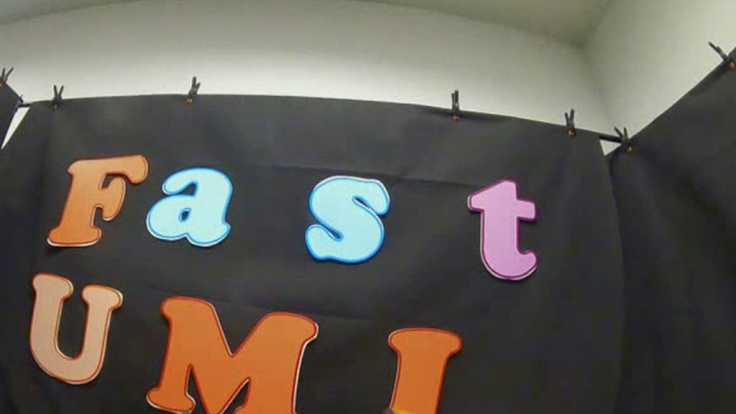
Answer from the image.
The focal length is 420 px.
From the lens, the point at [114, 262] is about 79 centimetres away.
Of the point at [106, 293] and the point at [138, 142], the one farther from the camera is the point at [138, 142].
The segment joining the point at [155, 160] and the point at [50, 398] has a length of 69 centimetres.
